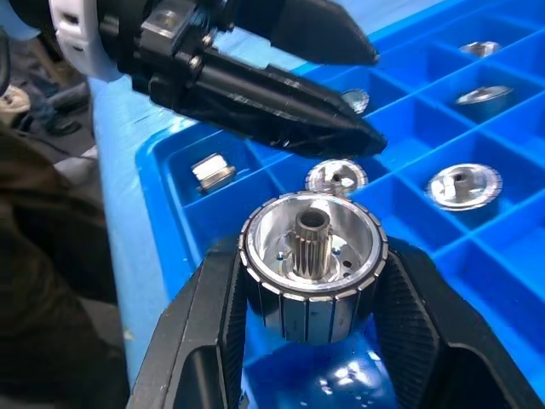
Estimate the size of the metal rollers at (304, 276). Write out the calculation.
True size: about 3.9 cm
Endpoints: (286, 337), (329, 195)
Size in pixels = sqrt((329 - 286)^2 + (337 - 195)^2) = 148 px
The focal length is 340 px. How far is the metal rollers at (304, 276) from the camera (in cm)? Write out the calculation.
Distance = focal length * true size / size in pixels = 340 * 3.9 / 148 = 9.0 cm
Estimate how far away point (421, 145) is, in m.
0.22
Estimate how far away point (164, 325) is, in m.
0.06
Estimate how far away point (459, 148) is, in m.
0.19
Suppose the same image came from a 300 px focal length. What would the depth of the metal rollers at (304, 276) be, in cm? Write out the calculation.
Distance = focal length * true size / size in pixels = 300 * 3.9 / 148 = 7.9 cm
